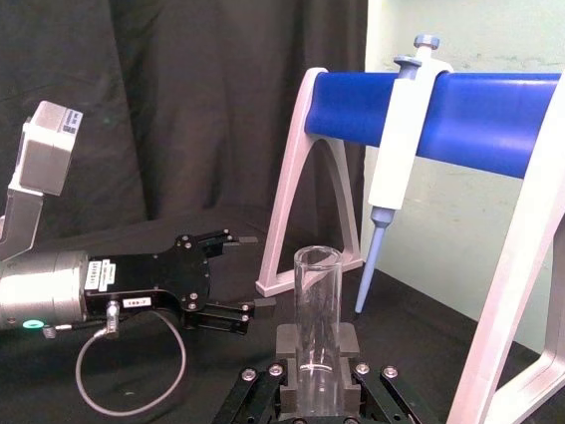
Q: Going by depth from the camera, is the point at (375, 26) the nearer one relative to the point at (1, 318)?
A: No.
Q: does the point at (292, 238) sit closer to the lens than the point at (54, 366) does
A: No.
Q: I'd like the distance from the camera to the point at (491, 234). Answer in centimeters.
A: 72.0 centimeters.
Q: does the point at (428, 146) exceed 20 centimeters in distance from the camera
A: Yes.
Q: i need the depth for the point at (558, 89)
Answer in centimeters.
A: 23.5 centimeters.
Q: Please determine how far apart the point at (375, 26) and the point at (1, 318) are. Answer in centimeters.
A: 82.3 centimeters.
